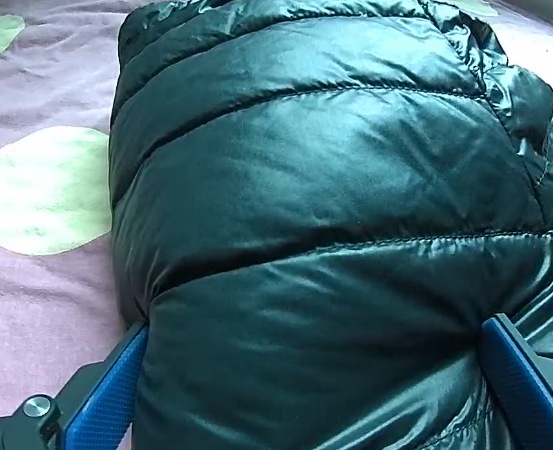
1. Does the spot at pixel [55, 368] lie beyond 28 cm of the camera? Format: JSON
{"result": false}
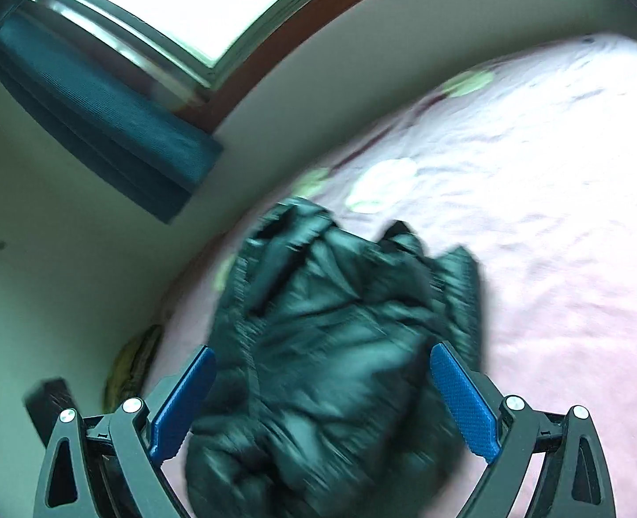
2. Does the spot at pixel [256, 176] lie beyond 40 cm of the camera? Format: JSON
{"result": true}
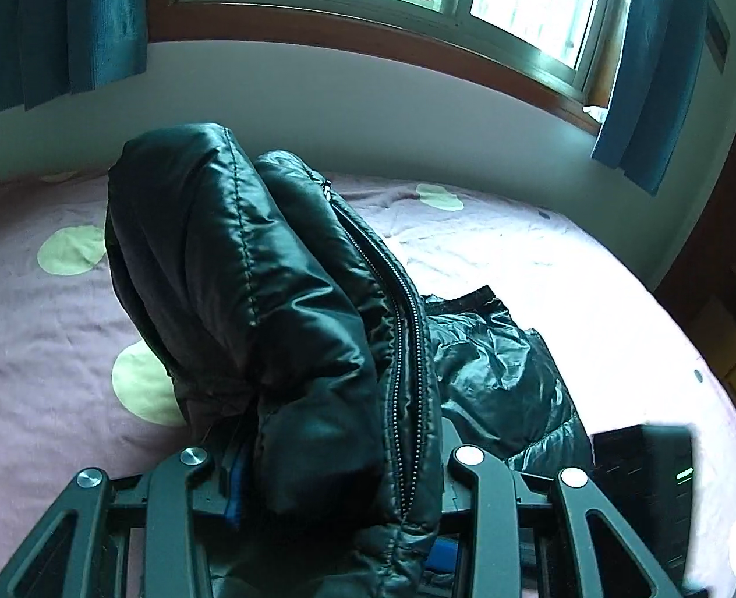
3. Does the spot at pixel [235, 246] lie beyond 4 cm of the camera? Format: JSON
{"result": true}
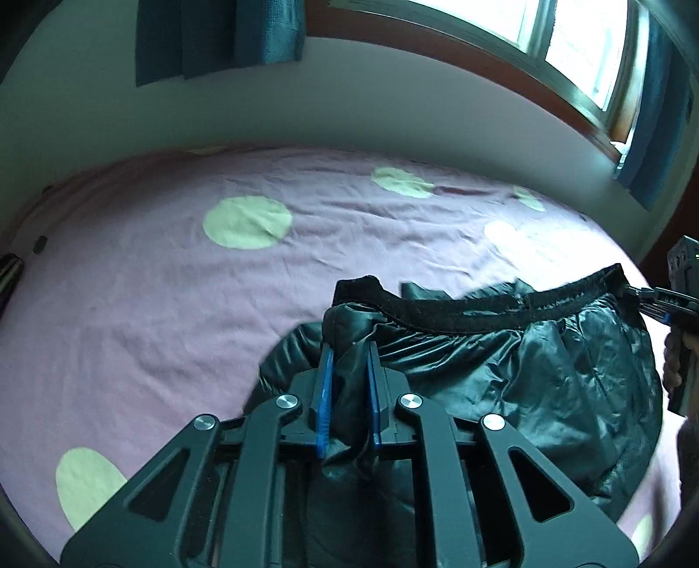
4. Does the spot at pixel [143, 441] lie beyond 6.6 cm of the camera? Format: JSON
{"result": true}
